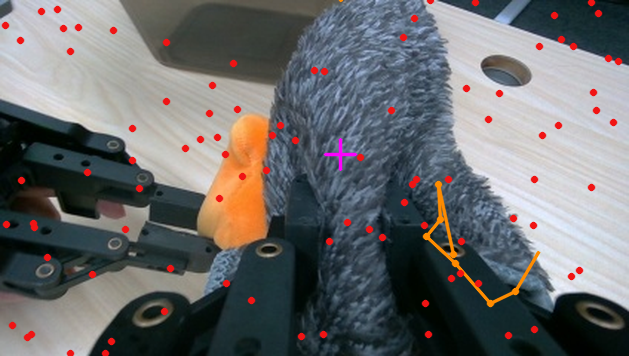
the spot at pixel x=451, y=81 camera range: 31.8 cm
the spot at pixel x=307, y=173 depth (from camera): 9.0 cm
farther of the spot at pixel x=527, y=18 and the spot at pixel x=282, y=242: The spot at pixel x=527, y=18
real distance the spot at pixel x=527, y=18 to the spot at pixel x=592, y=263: 169.7 cm
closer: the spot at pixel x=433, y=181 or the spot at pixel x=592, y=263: The spot at pixel x=433, y=181
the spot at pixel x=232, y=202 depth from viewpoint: 11.5 cm
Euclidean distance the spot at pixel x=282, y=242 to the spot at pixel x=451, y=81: 30.4 cm
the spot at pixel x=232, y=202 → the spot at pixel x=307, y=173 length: 3.9 cm
